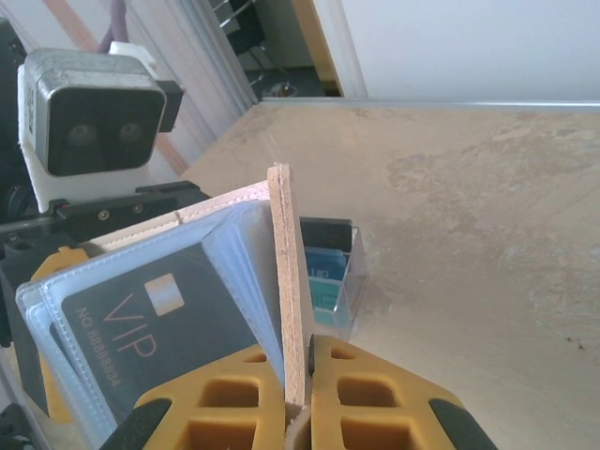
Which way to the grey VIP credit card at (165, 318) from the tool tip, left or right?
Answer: left
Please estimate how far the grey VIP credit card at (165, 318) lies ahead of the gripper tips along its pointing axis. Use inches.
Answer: 0.6
